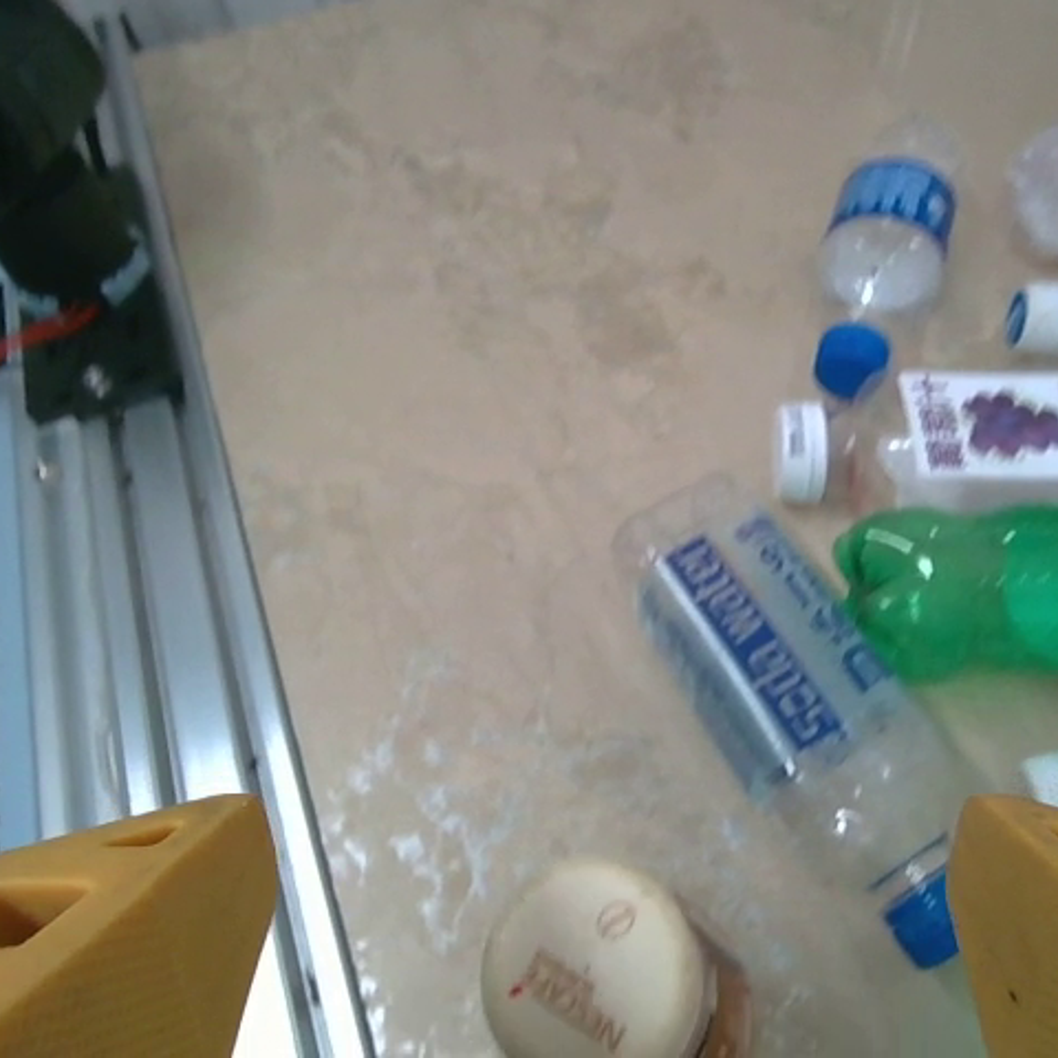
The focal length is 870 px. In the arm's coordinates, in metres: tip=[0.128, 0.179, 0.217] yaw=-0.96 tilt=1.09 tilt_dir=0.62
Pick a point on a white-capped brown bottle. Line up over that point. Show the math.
White-capped brown bottle: pixel (594, 984)
Going straight down, the gripper lands at: (617, 912)
Error right in the picture ≈ -0.003 m
Error up in the picture ≈ -0.010 m
Picture right, in the arm's axes = (cos(yaw), sin(yaw)) = (cos(-0.96), sin(-0.96)) = (0.574, -0.819)
Picture up, in the arm's axes = (-sin(yaw), cos(yaw)) = (0.819, 0.574)
Move = error right × picture right + error up × picture up = -0.003 × (0.574, -0.819) + (-0.010) × (0.819, 0.574) = (-0.010, -0.003) m
Goal = tip + move = (0.128, 0.179) + (-0.010, -0.003) = (0.118, 0.176) m
Length of the move = √((-0.010)² + (-0.003)²) = 0.010 m
Lined up before the move (within 0.02 m)? 0.010 < 0.02, so yes
